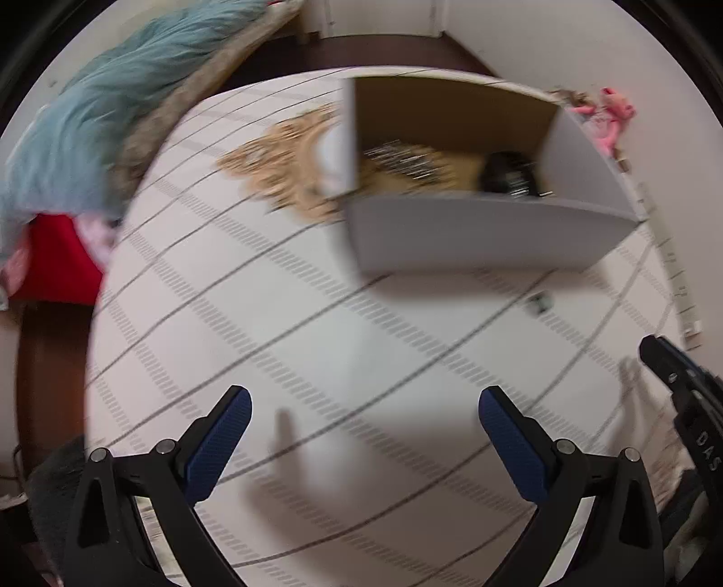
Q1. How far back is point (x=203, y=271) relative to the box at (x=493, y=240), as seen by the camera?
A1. 4.2cm, approximately.

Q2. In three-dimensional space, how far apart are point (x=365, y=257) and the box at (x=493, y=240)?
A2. Estimated: 6.8cm.

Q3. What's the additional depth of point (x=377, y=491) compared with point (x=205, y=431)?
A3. Roughly 4.9cm farther from the camera.

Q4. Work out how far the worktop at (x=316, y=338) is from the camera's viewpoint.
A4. I'd estimate 15.2cm.

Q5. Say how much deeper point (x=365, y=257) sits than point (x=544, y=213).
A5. 4.0cm, approximately.

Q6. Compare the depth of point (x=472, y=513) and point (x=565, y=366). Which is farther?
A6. I'd go with point (x=565, y=366).

